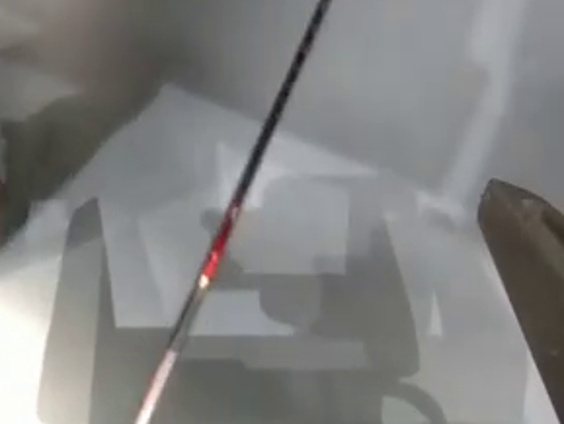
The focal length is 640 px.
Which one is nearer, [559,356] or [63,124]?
[559,356]

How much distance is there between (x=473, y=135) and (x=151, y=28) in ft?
0.417

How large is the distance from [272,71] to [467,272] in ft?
0.329

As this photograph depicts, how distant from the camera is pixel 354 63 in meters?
0.250

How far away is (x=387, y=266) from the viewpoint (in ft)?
0.726

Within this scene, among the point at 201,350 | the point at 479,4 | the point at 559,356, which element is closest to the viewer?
the point at 559,356

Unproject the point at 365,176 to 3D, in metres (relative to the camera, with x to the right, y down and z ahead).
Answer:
(0.029, -0.012, 0.233)

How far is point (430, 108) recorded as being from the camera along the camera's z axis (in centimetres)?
24.9

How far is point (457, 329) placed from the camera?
0.217 metres

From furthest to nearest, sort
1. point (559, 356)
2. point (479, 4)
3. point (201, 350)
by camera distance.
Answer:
point (479, 4) > point (201, 350) > point (559, 356)

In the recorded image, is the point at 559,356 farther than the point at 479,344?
No

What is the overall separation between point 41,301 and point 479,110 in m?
0.174

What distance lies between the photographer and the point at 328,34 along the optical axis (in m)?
0.252

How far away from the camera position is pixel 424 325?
8.48 inches

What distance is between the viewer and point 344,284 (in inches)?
8.51

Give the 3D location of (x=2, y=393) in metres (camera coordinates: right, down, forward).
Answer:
(-0.086, 0.056, 0.187)

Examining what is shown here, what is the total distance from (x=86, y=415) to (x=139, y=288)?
0.139ft

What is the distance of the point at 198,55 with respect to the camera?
23.9cm

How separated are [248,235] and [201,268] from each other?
2.0cm

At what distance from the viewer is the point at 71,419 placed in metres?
0.187

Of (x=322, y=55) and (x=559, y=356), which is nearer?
(x=559, y=356)

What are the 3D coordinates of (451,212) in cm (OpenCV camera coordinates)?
(5.8, 0.0, 23.4)

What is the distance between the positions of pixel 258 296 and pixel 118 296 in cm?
4.6
